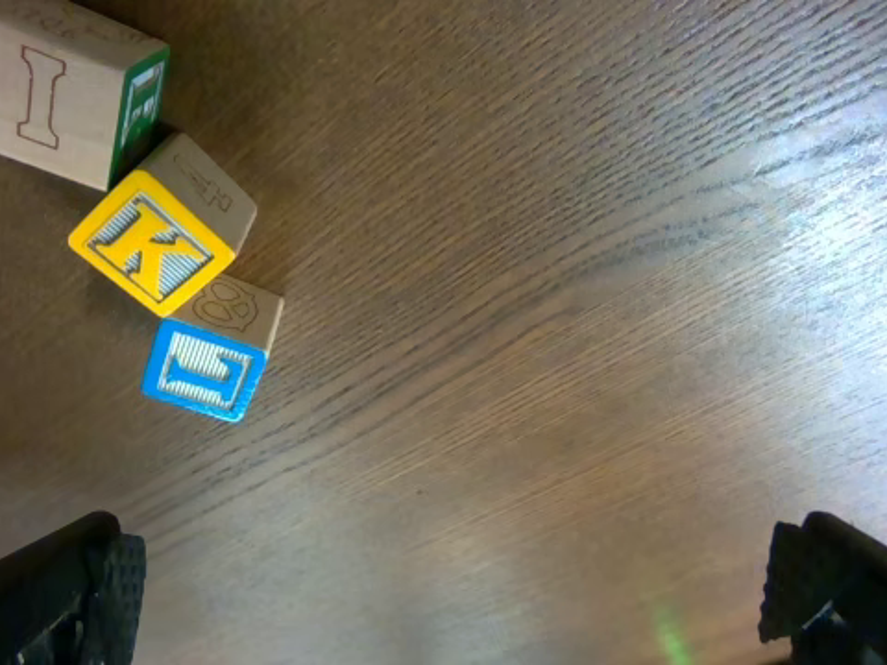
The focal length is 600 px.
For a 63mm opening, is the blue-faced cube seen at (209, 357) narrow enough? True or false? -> True
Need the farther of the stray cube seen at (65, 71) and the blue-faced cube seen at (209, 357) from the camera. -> blue-faced cube
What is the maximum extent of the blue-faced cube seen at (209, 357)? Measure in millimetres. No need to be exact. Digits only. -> 41
